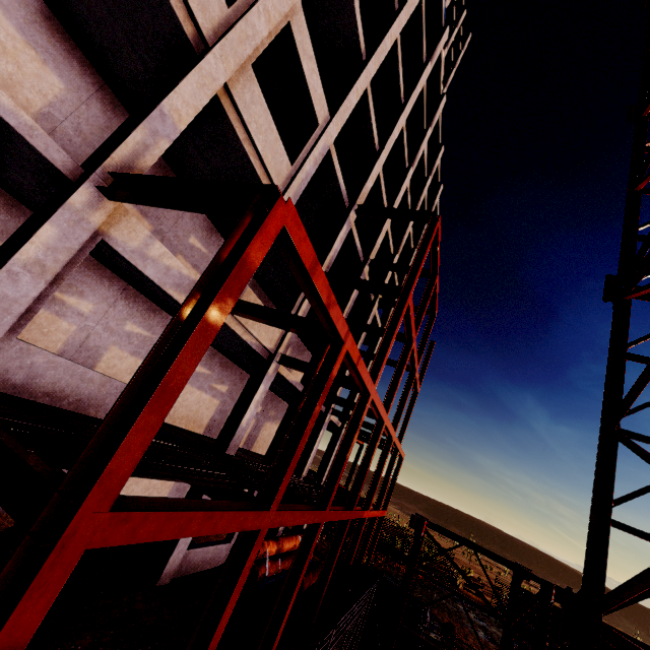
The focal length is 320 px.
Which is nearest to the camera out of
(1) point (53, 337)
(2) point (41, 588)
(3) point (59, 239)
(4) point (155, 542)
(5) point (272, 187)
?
(2) point (41, 588)

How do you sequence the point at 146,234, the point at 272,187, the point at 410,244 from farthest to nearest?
the point at 410,244 > the point at 146,234 > the point at 272,187

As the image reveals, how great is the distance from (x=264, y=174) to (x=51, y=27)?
5719mm

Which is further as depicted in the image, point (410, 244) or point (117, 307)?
point (410, 244)

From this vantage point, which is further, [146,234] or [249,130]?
[249,130]

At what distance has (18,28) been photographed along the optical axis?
7285 mm

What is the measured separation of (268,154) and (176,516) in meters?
9.22

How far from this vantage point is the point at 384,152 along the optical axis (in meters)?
16.7

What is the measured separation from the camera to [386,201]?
20328 millimetres

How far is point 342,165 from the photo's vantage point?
1817 centimetres

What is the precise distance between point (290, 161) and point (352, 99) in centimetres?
447

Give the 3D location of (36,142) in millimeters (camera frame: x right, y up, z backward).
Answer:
(-4549, 2870, -5117)

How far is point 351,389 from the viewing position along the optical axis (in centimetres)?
1114

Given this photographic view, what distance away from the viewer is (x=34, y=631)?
107 inches

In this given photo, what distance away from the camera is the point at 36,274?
5.29 meters

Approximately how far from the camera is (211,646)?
215 inches

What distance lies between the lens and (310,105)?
1089 centimetres

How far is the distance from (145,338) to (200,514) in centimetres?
935

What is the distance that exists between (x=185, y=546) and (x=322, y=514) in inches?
190

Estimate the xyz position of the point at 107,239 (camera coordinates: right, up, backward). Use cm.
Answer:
(-418, 165, -624)

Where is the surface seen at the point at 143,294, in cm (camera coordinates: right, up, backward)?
(-628, 107, -1126)

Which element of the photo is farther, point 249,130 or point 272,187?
point 249,130

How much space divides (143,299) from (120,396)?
9.48 m
